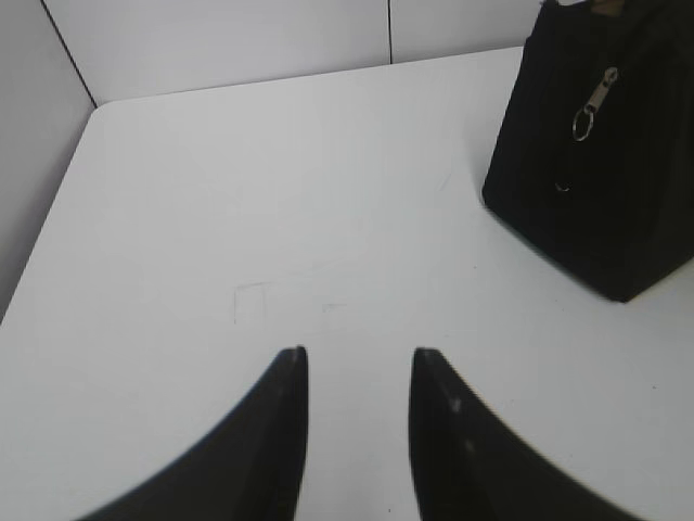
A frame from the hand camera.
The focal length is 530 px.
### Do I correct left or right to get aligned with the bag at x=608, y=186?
right

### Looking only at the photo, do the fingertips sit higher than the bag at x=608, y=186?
no

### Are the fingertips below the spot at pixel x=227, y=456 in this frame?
no

